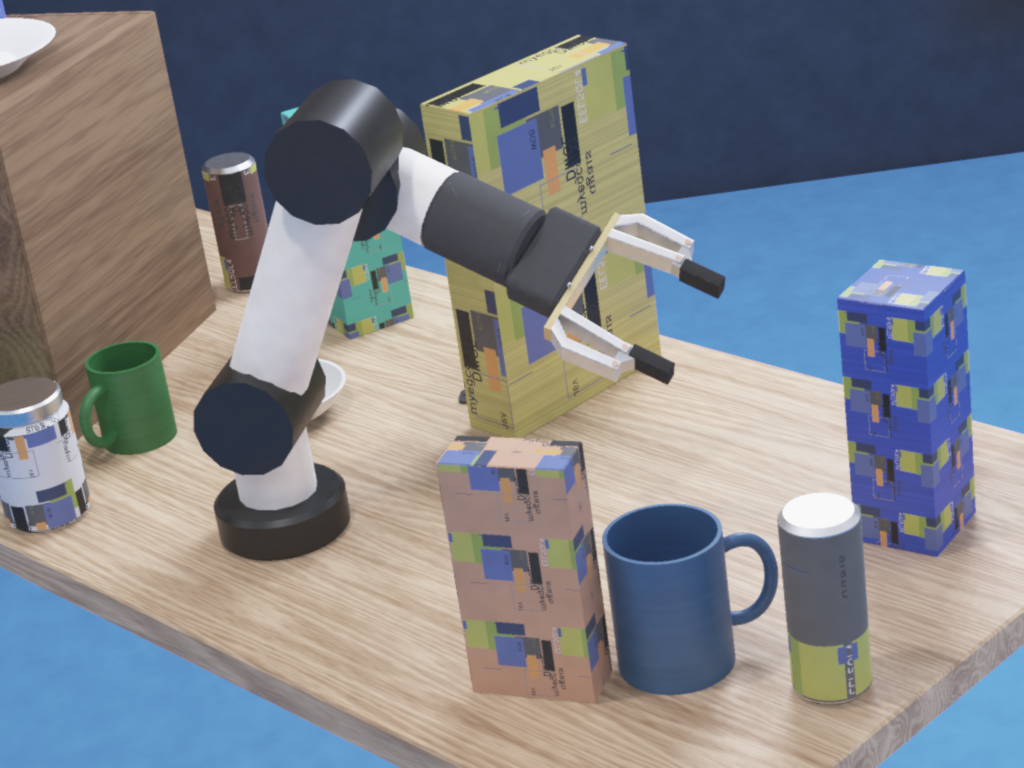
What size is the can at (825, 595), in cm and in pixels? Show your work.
Actual size ≈ 14.0 cm
Opposite edges: (816, 493), (835, 704)
Size in pixels = √((835 − 816)² + (704 − 493)²) = 212 px
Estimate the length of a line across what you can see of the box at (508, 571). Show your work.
Actual size ≈ 9.6 cm
Opposite edges: (454, 578), (597, 560)
Size in pixels = √((597 − 454)² + (578 − 560)²) = 144 px
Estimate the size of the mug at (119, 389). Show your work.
Actual size ≈ 10.1 cm
Opposite edges: (110, 345), (134, 454)
Size in pixels = √((134 − 110)² + (454 − 345)²) = 112 px
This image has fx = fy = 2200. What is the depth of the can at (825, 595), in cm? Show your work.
Depth = focal length × actual size / size in pixels = 2200 × 14.0 / 212 = 145.3 cm
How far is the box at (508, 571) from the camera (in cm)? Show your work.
Depth = focal length × actual size / size in pixels = 2200 × 9.6 / 144 = 146.7 cm
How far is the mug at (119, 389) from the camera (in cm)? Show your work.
Depth = focal length × actual size / size in pixels = 2200 × 10.1 / 112 = 198.4 cm
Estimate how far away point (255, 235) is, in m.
2.183
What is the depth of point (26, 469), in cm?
176.9
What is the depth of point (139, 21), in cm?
202.6
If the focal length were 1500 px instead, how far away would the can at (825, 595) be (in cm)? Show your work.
Depth = focal length × actual size / size in pixels = 1500 × 14.0 / 212 = 99.1 cm
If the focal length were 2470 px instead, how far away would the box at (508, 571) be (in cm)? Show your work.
Depth = focal length × actual size / size in pixels = 2470 × 9.6 / 144 = 164.7 cm
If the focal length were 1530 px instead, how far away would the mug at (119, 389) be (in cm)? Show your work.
Depth = focal length × actual size / size in pixels = 1530 × 10.1 / 112 = 138.0 cm
